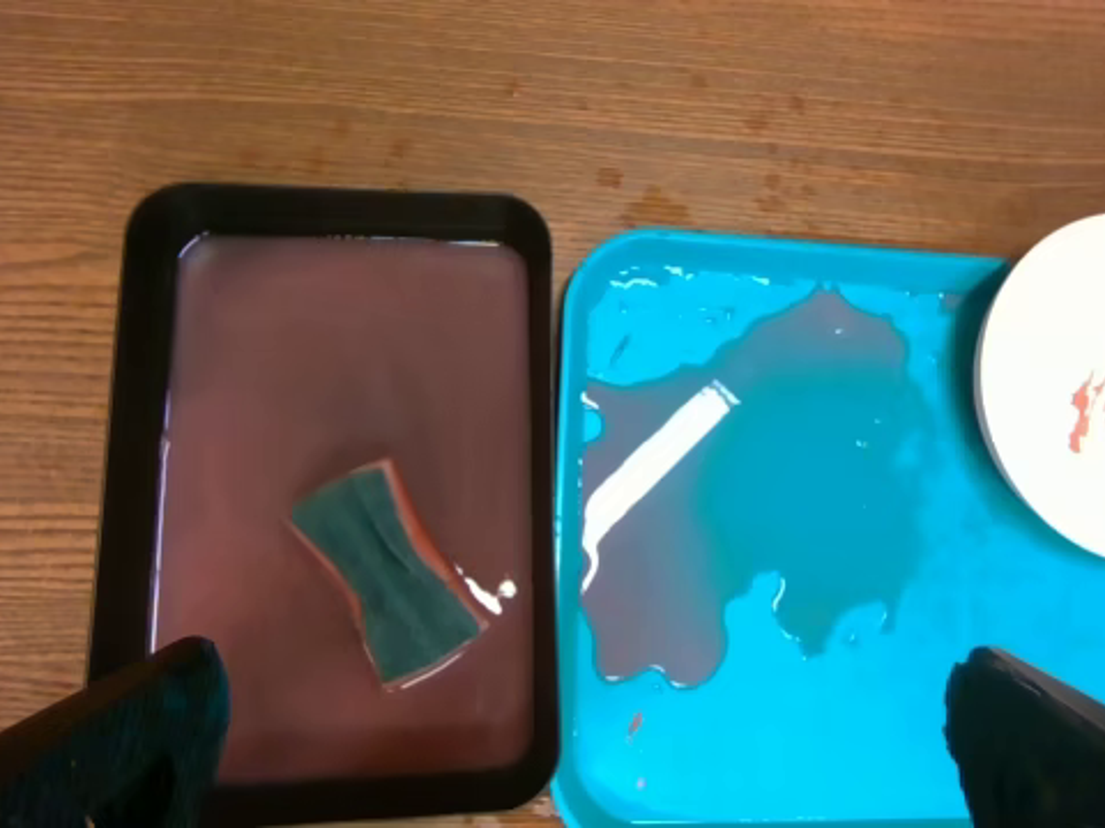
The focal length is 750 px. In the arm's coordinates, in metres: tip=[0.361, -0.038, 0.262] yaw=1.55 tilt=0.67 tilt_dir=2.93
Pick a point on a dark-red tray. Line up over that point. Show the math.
Dark-red tray: pixel (311, 346)
Spot straight below the gripper: (501, 599)
Offset right in the image ≈ -0.094 m
Offset up in the image ≈ 0.118 m
Image right, in the arm's axes = (cos(yaw), sin(yaw)) = (cos(1.55), sin(1.55)) = (0.021, 1.000)
Image up, in the arm's axes = (-sin(yaw), cos(yaw)) = (-1.000, 0.021)
Move = offset right * image right + offset up * image up = -0.094 * (0.021, 1.000) + 0.118 * (-1.000, 0.021) = (-0.120, -0.092) m
Goal = tip + move = (0.361, -0.038) + (-0.120, -0.092) = (0.241, -0.130) m
Distance to move = sqrt((-0.120)^2 + (-0.092)^2) = 0.151 m
Lined up before the move (within 0.02 m)? 0.151 >= 0.02, so no
